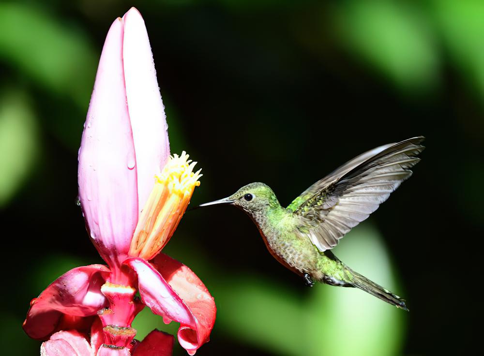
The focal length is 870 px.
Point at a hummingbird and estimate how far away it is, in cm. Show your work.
Position in the image: (329, 215)
Endpoints: (269, 250), (424, 147)
Span in the image = √((424 − 269)² + (250 − 147)²) = 186 px
Physical span ≈ 9.5 cm
Distance = focal length × physical span ÷ span in the image = 870 × 9.5 ÷ 186 = 44.4 cm
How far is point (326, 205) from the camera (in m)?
0.448
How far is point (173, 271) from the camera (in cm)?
35.4
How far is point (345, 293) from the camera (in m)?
0.609
